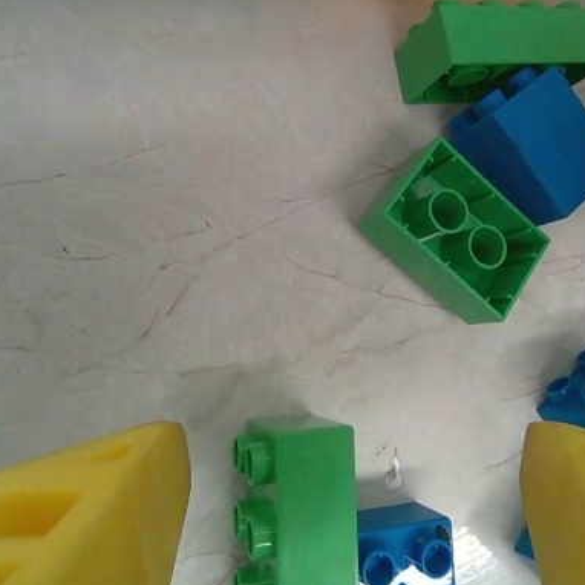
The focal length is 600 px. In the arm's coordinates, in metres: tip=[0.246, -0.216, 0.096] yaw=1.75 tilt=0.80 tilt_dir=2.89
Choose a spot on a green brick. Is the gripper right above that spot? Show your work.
Green brick: pixel (296, 503)
Going straight down, the gripper lands at: (264, 432)
Gap right in the image ~ 0.007 m
Gap up in the image ~ -0.014 m
Image right, in the arm's axes = (cos(yaw), sin(yaw)) = (cos(1.75), sin(1.75)) = (-0.178, 0.984)
Image up, in the arm's axes = (-sin(yaw), cos(yaw)) = (-0.984, -0.178)
Move = gap right * image right + gap up * image up = 0.007 * (-0.178, 0.984) + (-0.014) * (-0.984, -0.178) = (0.013, 0.009) m
New position = tip + move = (0.246, -0.216) + (0.013, 0.009) = (0.259, -0.207) m
Distance to move = sqrt(0.013**2 + 0.009**2) = 0.016 m
Lined up (within 0.02 m)? 0.016 < 0.02, so yes
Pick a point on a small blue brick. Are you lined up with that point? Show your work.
Small blue brick: pixel (405, 552)
Going straight down, the gripper lands at: (264, 432)
Gap right in the image ~ 0.039 m
Gap up in the image ~ -0.030 m
Image right, in the arm's axes = (cos(yaw), sin(yaw)) = (cos(1.75), sin(1.75)) = (-0.178, 0.984)
Image up, in the arm's axes = (-sin(yaw), cos(yaw)) = (-0.984, -0.178)
Move = gap right * image right + gap up * image up = 0.039 * (-0.178, 0.984) + (-0.030) * (-0.984, -0.178) = (0.023, 0.044) m
New position = tip + move = (0.246, -0.216) + (0.023, 0.044) = (0.269, -0.172) m
Distance to move = sqrt(0.023**2 + 0.044**2) = 0.050 m
Lined up (within 0.02 m)? 0.050 >= 0.02, so no
